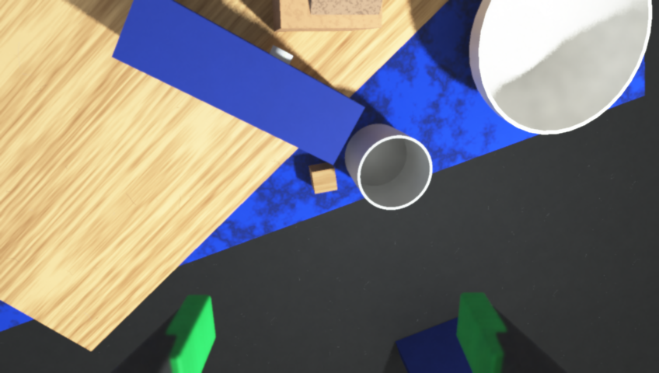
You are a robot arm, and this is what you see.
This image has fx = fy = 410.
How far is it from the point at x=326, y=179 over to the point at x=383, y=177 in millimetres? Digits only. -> 76
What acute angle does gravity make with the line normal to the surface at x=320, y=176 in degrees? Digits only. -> 0
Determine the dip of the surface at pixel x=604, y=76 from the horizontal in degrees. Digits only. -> 73
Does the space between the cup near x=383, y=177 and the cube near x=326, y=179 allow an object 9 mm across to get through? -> Yes
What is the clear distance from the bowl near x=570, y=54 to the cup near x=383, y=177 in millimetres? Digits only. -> 78
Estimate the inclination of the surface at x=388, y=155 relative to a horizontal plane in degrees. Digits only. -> 0
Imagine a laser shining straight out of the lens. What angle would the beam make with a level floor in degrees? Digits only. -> 68
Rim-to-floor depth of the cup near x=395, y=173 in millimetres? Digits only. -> 66
